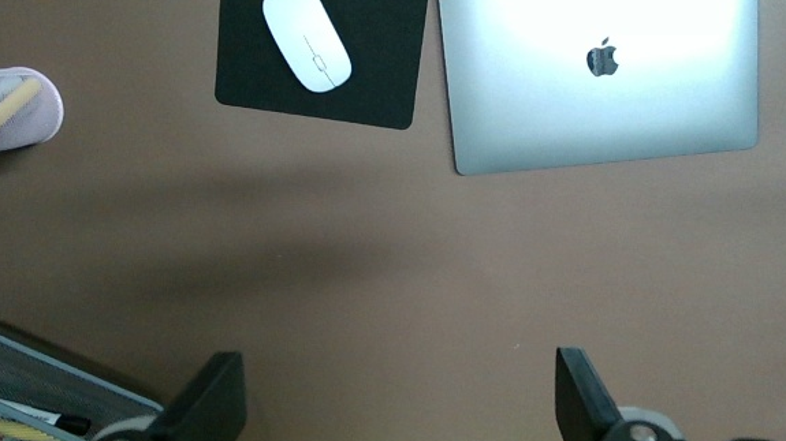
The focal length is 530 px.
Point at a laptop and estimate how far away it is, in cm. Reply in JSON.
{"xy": [603, 52], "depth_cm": 51.8}
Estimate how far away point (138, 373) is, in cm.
60.8
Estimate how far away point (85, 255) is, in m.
0.584
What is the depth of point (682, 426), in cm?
59.5
